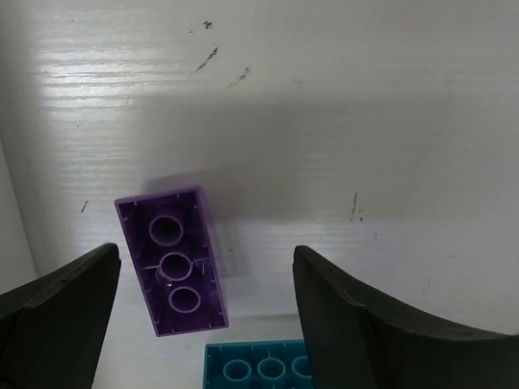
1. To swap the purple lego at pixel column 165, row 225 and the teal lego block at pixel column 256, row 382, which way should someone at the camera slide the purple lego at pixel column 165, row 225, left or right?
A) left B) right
B)
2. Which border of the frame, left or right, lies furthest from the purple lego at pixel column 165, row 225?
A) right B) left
A)
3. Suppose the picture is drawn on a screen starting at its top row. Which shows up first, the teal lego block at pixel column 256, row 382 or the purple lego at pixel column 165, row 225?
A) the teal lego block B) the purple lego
B)
